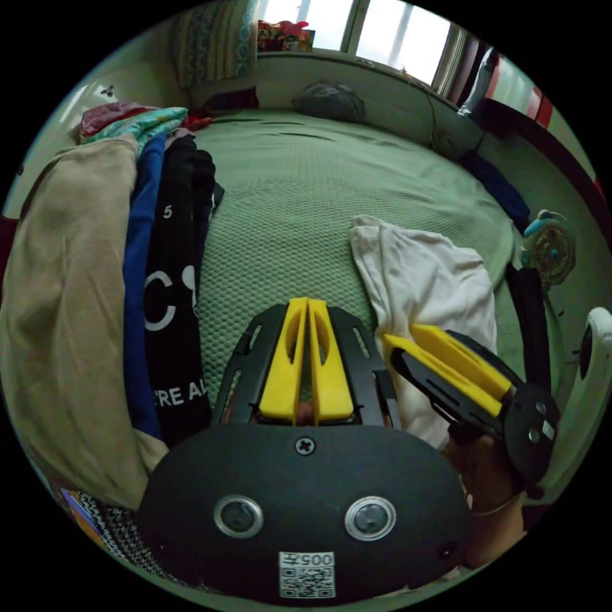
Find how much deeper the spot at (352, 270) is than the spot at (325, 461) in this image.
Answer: By about 6.7 in.
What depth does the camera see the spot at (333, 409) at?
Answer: That's 2.5 in.
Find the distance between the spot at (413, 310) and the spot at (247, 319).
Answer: It's about 7.0 in.
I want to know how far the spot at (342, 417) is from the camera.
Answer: About 2.5 in.
